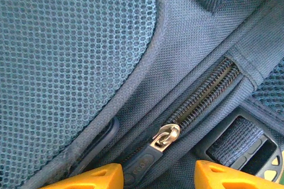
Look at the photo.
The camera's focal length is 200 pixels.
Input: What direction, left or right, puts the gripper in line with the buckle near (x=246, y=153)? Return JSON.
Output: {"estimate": "right"}
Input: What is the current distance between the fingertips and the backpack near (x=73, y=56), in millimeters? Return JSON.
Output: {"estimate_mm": 64}
